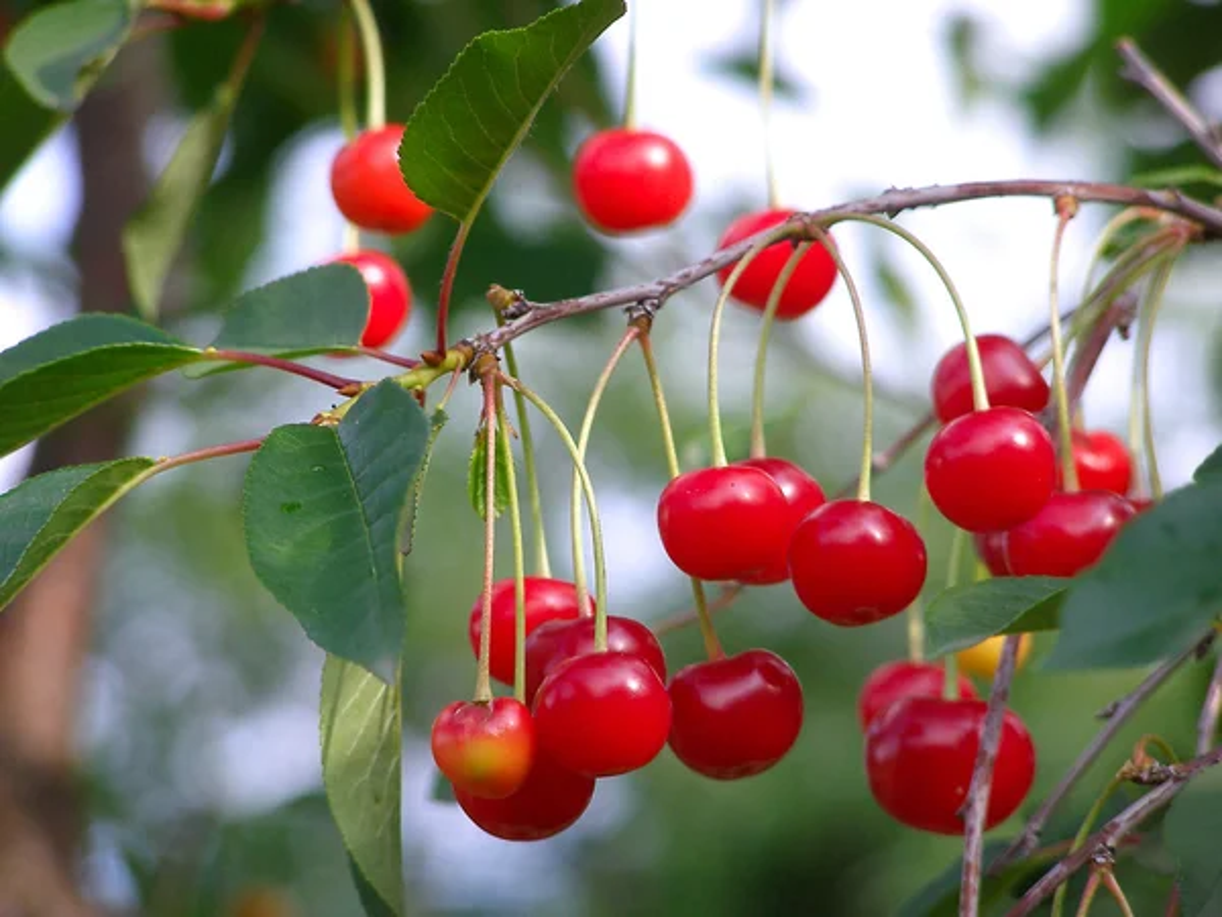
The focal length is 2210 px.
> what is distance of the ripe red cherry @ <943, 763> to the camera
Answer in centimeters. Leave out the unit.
29.3
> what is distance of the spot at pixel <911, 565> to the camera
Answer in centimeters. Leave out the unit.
26.8
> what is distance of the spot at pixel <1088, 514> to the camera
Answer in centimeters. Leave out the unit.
27.1
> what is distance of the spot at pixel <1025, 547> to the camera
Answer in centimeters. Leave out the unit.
27.4
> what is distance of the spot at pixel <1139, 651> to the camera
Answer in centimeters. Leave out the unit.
21.2
